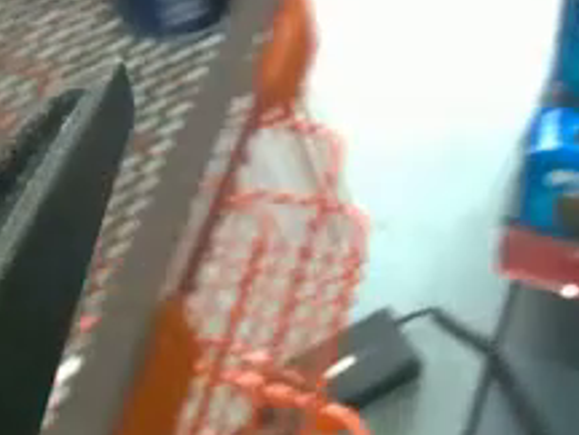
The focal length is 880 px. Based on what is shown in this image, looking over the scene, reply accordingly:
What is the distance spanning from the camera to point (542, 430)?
942 mm

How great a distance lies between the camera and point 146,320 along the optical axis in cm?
30.2

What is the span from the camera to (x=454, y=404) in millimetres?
1043

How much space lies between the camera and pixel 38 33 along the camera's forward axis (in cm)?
44.4

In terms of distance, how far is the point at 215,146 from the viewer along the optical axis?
34.4 cm

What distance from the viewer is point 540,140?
0.622 meters

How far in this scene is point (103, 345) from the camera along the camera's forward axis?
293 millimetres

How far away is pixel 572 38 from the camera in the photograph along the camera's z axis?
649 millimetres

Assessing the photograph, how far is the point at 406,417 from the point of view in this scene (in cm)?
104.7
